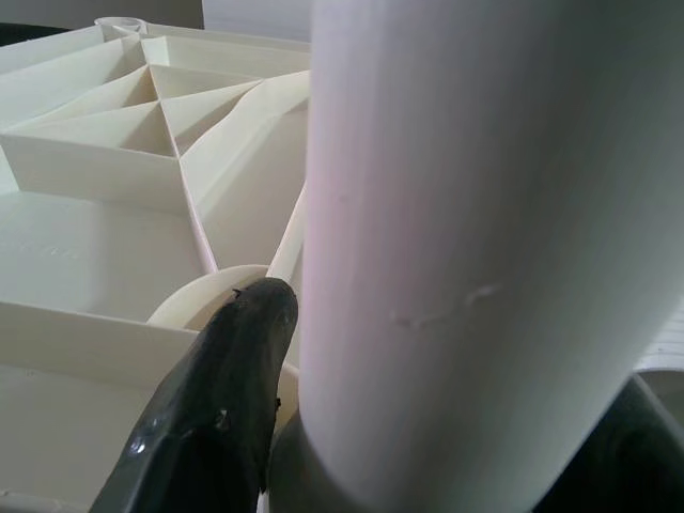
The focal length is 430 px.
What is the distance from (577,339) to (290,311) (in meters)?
0.05

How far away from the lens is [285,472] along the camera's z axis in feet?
0.21

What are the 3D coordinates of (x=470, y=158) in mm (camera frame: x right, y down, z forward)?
(14, -10, 47)

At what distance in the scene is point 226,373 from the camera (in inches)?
2.46

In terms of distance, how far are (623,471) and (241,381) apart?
53 mm

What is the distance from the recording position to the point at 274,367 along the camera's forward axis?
71 millimetres

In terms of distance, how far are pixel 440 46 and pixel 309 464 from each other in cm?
5.6

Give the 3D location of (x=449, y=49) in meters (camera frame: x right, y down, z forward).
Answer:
(0.011, -0.020, 0.043)

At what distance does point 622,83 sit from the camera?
43 mm

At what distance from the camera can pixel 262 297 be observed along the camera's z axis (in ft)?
0.26

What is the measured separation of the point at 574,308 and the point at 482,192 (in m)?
0.02

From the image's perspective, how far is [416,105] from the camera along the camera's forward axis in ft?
0.15

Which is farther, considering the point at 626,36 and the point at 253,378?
the point at 253,378

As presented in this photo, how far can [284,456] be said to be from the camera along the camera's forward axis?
0.217ft

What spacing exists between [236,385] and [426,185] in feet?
0.13

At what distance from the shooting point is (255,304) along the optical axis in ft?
0.26

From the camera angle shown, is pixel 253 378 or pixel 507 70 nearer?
pixel 507 70

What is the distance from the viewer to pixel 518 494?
0.06 meters

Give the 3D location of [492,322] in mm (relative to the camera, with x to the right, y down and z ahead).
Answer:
(19, 9, 55)

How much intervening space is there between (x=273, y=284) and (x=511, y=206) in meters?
0.05
